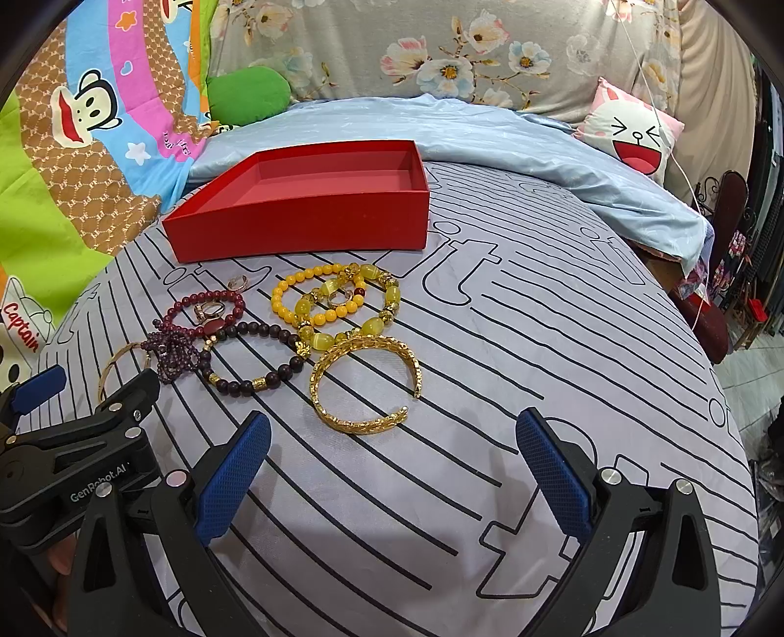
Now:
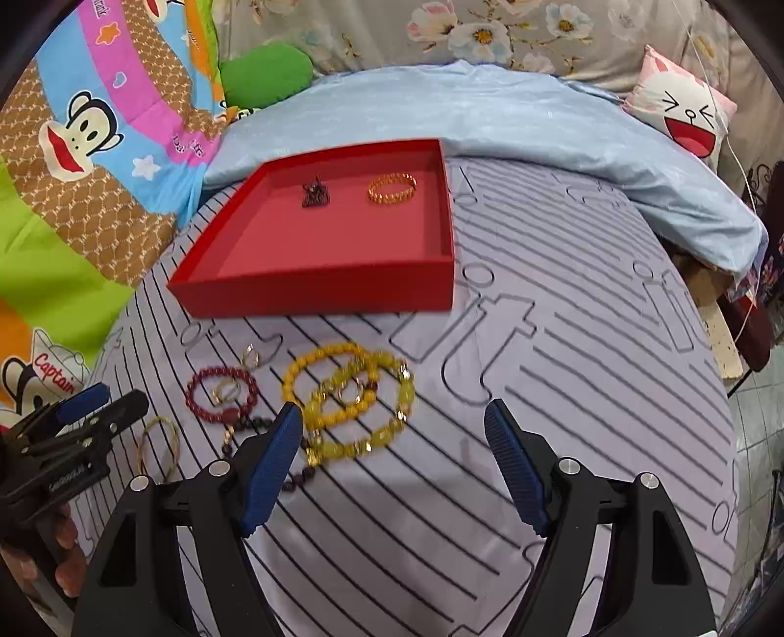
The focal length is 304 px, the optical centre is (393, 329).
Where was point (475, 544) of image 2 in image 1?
[483, 421]
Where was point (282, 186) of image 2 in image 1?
[268, 176]
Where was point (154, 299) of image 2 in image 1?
[136, 257]
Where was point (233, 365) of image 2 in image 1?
[219, 289]
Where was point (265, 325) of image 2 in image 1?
[253, 261]
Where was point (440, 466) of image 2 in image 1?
[431, 351]
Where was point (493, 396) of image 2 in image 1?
[472, 299]
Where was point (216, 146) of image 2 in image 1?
[201, 148]
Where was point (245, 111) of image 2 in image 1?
[225, 127]
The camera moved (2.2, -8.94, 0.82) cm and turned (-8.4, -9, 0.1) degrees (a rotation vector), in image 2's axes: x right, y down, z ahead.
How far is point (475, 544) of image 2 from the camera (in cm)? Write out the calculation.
Same point in image 1: (483, 421)
Lens distortion: too large to triangulate
Estimated depth: about 12.7 cm
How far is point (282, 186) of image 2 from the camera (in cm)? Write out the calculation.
Same point in image 1: (268, 176)
Lens distortion: too large to triangulate
Estimated depth: about 37.0 cm
